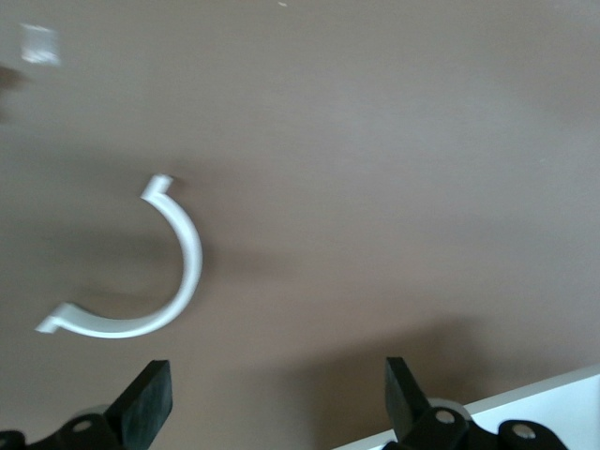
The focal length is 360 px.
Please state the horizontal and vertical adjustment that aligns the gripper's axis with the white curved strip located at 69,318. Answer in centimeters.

left 22.1 centimeters; down 4.3 centimeters

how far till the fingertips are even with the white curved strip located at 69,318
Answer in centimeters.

approximately 18.8 centimeters

